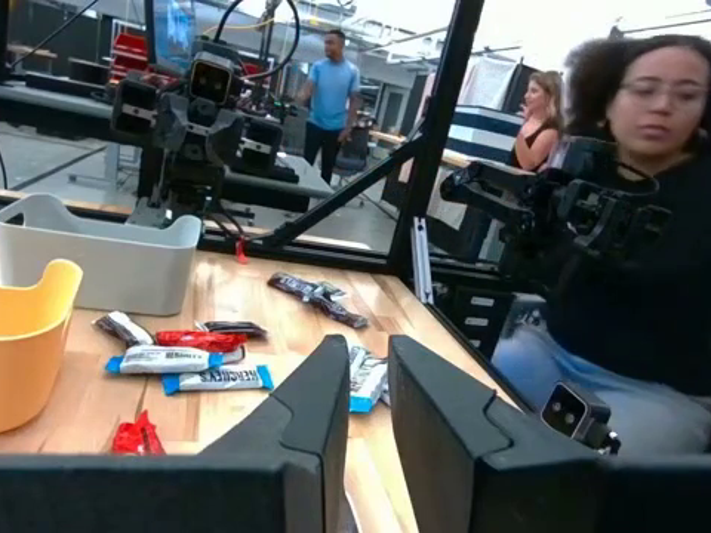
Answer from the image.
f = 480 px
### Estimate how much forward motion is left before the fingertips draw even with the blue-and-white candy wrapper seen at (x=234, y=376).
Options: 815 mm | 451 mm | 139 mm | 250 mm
250 mm

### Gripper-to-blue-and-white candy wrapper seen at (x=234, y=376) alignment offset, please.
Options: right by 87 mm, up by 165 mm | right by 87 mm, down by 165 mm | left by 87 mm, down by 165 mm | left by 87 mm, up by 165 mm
left by 87 mm, down by 165 mm

